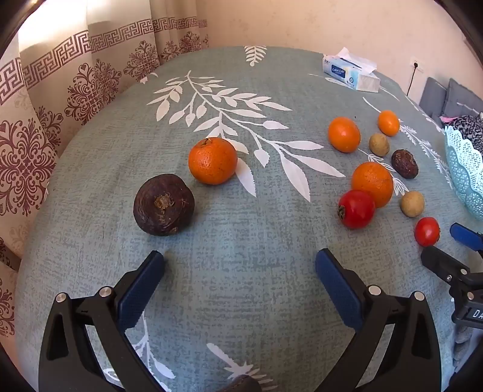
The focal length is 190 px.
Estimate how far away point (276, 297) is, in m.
0.095
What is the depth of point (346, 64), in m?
0.284
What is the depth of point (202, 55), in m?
0.395
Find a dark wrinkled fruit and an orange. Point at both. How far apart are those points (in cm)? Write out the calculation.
Dark wrinkled fruit: at (163, 210), depth ≈ 10.8 cm
Orange: at (212, 159), depth ≈ 12.9 cm
Offset in the image plane ≈ 4.4 cm
Depth offset = 12.9 - 10.8 = 2.1 cm
Straight-line distance = sqrt(offset in the image plane^2 + depth offset^2) = sqrt(4.4^2 + 2.1^2) = 4.9 cm
